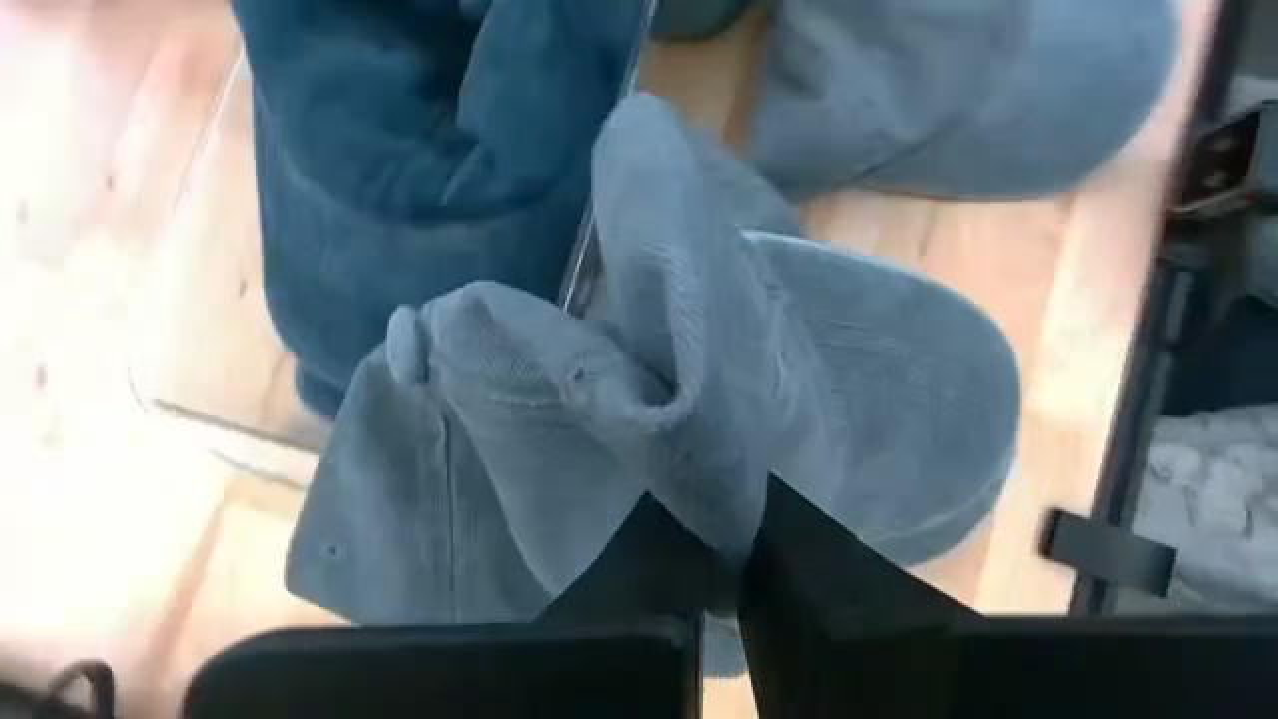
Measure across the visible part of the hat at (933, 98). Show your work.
Physical size ≈ 19.1 cm
Endpoints: (757, 98), (1157, 98)
Size in pixels = 1157 − 757 = 400 px
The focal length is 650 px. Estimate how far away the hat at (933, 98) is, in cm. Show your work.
Depth = focal length × physical size ÷ size in pixels = 650 × 19.1 ÷ 400 = 31.0 cm
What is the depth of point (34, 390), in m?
0.342
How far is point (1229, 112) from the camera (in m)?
0.342
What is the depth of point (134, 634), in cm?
32.5
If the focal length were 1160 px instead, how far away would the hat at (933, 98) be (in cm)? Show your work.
Depth = focal length × physical size ÷ size in pixels = 1160 × 19.1 ÷ 400 = 55.4 cm
